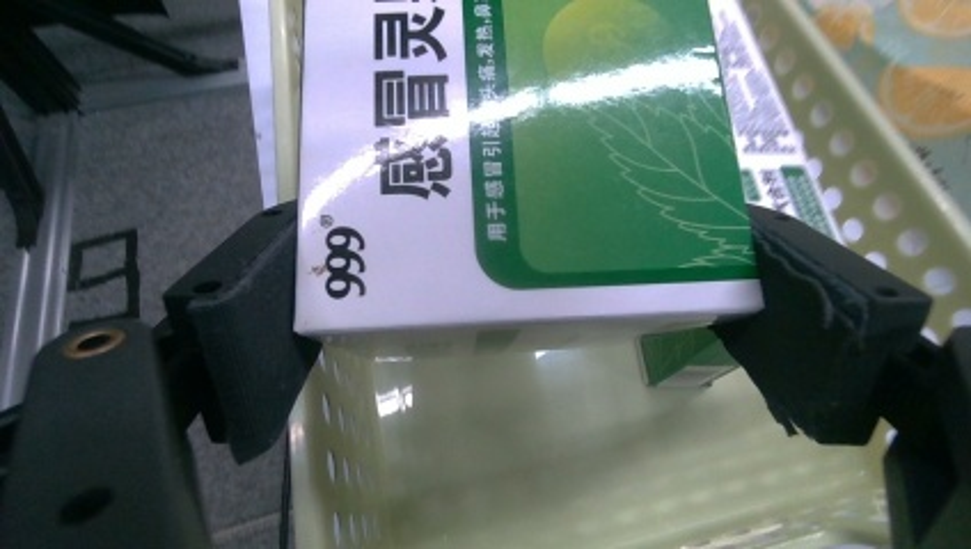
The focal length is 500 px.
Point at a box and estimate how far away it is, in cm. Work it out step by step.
Location: (523, 220)
Edges: (301, 177), (738, 177)
Size in pixels = 738 - 301 = 437 px
Actual size ~ 7.1 cm
Distance = focal length * actual size / size in pixels = 500 * 7.1 / 437 = 8.1 cm
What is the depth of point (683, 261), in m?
0.08
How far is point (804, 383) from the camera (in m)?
0.07
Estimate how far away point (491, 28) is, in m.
0.09
